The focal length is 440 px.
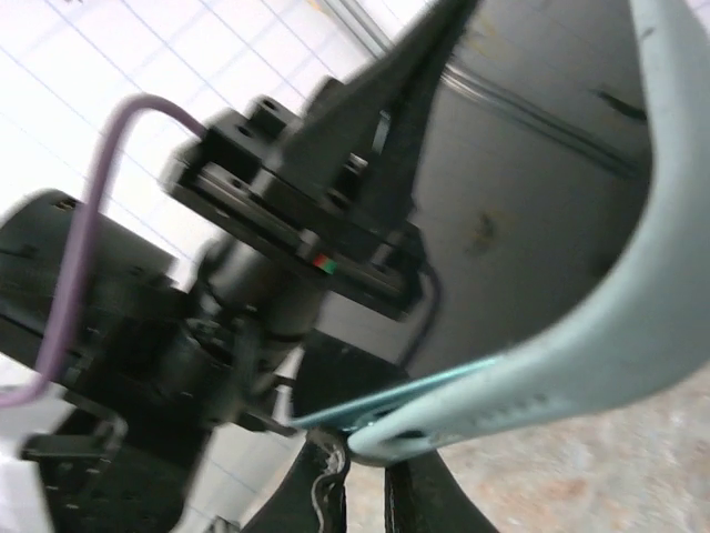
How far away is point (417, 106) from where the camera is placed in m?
0.13

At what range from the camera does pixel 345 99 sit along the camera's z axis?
4.95 inches

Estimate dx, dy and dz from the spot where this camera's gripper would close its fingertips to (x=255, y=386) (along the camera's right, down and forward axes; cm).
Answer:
(-4.4, 1.4, 8.3)

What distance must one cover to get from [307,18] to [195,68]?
201mm

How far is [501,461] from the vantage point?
35.4cm

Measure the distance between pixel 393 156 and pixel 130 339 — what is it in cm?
13.2

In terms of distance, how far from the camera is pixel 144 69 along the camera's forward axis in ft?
2.00

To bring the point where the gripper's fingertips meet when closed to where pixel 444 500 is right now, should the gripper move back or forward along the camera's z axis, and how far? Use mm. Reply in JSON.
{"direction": "back", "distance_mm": 38}

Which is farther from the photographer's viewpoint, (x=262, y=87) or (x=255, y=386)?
(x=262, y=87)

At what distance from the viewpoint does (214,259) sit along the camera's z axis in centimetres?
16.3

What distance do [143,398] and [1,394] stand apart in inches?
2.81

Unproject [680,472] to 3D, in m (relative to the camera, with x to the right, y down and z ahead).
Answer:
(0.191, 0.122, 0.255)

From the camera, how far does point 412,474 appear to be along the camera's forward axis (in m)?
0.06

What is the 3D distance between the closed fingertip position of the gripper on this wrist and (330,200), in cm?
7.1

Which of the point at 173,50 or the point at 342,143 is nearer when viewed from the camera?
the point at 342,143

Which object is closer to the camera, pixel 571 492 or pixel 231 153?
pixel 231 153

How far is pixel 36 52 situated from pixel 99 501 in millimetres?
625

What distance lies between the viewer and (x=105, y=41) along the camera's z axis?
0.59 meters

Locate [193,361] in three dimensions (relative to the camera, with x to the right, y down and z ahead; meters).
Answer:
(-0.066, 0.038, 0.172)

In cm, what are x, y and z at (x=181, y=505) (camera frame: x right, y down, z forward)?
(-7.8, 10.5, 18.9)

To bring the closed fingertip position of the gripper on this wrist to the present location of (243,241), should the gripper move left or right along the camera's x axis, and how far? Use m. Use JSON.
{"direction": "left", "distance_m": 0.040}

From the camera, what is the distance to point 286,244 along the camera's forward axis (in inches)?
5.57

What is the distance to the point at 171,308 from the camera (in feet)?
0.61

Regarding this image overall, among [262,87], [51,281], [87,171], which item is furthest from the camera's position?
[262,87]

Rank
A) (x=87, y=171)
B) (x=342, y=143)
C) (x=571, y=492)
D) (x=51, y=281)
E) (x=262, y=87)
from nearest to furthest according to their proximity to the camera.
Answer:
1. (x=342, y=143)
2. (x=51, y=281)
3. (x=571, y=492)
4. (x=87, y=171)
5. (x=262, y=87)

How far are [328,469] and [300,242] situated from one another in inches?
3.35

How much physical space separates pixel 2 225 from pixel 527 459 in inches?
14.10
